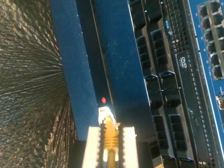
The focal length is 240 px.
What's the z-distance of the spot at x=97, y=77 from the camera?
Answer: 44.2 cm
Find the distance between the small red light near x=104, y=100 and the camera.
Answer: 43.6 cm
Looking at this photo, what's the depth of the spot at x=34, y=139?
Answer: 32.7 cm
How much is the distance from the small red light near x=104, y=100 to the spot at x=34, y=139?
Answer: 14.9 cm
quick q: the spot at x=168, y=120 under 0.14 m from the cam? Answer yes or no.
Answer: No
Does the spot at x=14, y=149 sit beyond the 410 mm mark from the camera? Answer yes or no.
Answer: No
